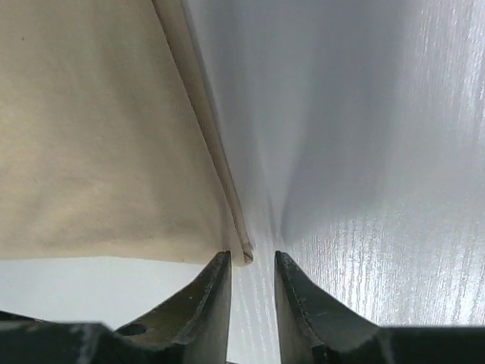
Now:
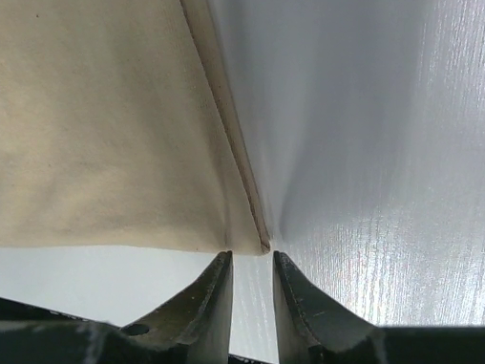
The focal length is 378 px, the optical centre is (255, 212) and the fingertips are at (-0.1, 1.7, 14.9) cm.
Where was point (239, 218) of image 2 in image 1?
[223, 230]
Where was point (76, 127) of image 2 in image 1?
[62, 143]
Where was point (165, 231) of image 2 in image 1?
[152, 243]
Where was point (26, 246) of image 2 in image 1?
[11, 257]
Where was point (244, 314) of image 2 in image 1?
[231, 320]
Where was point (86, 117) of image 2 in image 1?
[72, 133]
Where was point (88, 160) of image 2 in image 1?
[74, 175]
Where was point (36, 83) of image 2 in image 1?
[21, 102]
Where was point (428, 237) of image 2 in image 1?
[414, 239]
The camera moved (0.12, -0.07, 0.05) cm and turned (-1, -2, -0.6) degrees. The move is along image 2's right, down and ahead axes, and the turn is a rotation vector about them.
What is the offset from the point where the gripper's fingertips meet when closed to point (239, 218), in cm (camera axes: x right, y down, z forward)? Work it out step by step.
Match in image 1: (223, 230)
Lens distortion: small
Without the rotation = (223, 230) rotated by (1, 2, 0.6) degrees = (236, 223)
Parallax in y = 223 − 218 = 5 px, too small to triangulate
Estimated depth ≈ 15.0 cm
Right of the camera = (x − centre x) × depth / focal length = (239 − 255) × 15.0 / 378 = -0.6 cm
Down from the camera = (y − centre y) × depth / focal length = (218 − 212) × 15.0 / 378 = 0.2 cm
From the fingertips = (right, down, depth) − fingertips = (-0.6, 0.2, 15.0) − (-0.1, 1.7, 14.9) = (-0.5, -1.5, 0.1) cm
If I closed now, would that point be between the fingertips? maybe
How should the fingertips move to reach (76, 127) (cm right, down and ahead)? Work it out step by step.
Match in image 1: (62, 143)
Lens distortion: small
Without the rotation = (62, 143) rotated by (1, 2, 0.6) degrees = (78, 135)
Parallax in y = 135 − 127 = 8 px, too small to triangulate
Estimated depth ≈ 15.1 cm
Right of the camera = (x − centre x) × depth / focal length = (76 − 255) × 15.1 / 378 = -7.2 cm
Down from the camera = (y − centre y) × depth / focal length = (127 − 212) × 15.1 / 378 = -3.4 cm
From the fingertips = (right, down, depth) − fingertips = (-7.2, -3.4, 15.1) − (-0.1, 1.7, 14.9) = (-7.1, -5.1, 0.2) cm
If I closed now, would that point be between the fingertips? no
